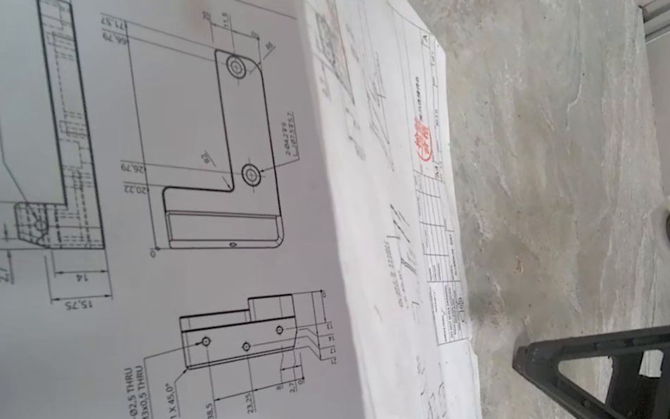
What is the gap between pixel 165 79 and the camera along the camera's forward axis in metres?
0.185

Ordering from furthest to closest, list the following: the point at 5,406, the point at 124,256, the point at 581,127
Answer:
1. the point at 581,127
2. the point at 124,256
3. the point at 5,406

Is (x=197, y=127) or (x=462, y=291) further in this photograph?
(x=462, y=291)

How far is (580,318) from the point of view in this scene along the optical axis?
0.348m

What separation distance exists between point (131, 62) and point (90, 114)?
24 millimetres

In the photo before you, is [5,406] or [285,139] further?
[285,139]

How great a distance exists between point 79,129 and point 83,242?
0.033m

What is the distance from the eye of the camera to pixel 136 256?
162 millimetres

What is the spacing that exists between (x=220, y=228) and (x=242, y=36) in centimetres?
7.6

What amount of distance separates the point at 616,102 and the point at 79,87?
1.627ft

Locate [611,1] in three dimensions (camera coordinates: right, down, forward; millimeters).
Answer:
(302, -207, 527)

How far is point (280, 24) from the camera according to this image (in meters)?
0.222

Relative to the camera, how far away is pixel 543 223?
33.9 cm

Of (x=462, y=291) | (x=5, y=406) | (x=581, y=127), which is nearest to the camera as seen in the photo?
(x=5, y=406)

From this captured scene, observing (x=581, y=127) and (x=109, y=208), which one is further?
(x=581, y=127)

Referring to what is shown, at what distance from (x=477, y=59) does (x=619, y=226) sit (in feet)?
0.769

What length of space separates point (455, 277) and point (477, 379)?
0.187ft

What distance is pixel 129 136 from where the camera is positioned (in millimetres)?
172

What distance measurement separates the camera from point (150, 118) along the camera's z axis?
0.178 metres

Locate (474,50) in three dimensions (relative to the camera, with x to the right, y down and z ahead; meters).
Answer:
(0.094, -0.095, 0.325)

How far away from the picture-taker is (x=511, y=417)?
10.43 inches

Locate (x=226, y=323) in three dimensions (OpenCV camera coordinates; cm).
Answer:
(-3.9, 4.0, 17.3)

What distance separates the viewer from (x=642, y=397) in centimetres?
20.4
